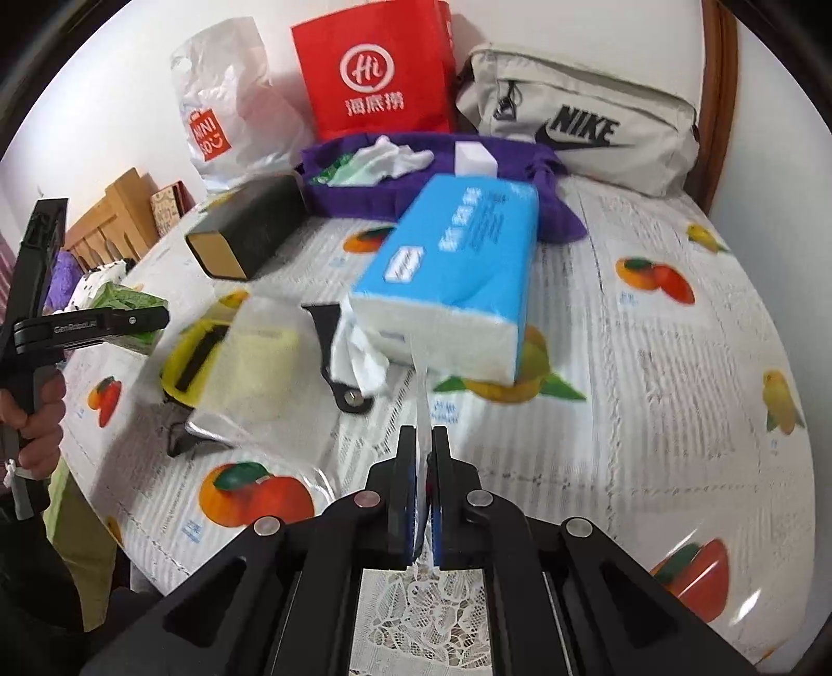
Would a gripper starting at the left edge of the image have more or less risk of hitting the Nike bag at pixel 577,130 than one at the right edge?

less

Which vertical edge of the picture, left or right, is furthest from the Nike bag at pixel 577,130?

left

